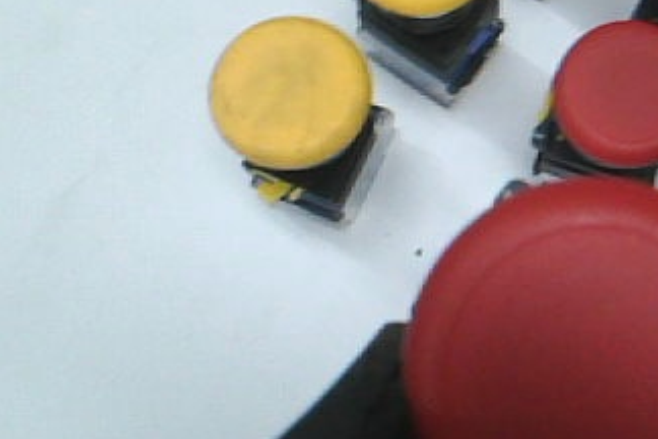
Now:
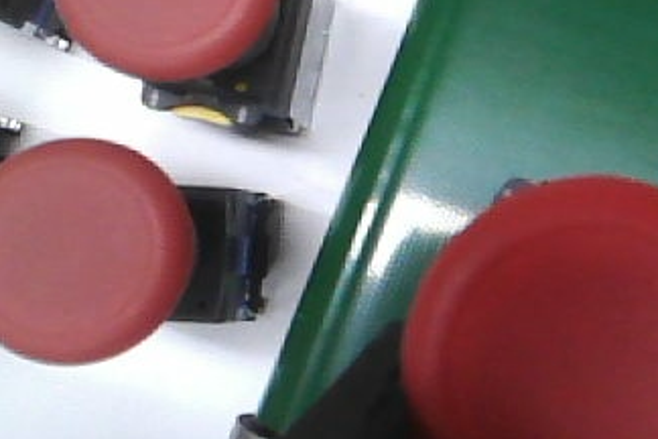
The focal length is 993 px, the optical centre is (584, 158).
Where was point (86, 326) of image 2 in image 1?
[631, 140]
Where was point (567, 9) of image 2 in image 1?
out of view
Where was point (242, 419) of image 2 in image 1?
out of view
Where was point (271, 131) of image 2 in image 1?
out of view
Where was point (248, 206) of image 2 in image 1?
out of view
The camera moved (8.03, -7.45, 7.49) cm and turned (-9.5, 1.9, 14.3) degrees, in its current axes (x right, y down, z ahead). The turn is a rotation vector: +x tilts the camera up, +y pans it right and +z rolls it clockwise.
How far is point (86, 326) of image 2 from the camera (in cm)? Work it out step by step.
In image 1: (631, 140)
Lens distortion: small
Without the rotation = (631, 140) rotated by (9.5, -1.9, -14.3) degrees = (572, -32)
Disparity in x = 572 − 86 = 486 px
Pixels from centre = 572 − 584 = -12 px
Depth = (focal length × move right − pixels from centre × move ahead) ÷ disparity = (993 × 8.03 − (-12) × 7.49) ÷ 486 = (7973.79 − (-89.88)) ÷ 486 = 8063.67 ÷ 486 = 16.6 cm
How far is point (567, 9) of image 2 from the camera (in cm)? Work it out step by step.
In image 1: out of view, so can't triangulate
Estimated depth ≈ 18.6 cm
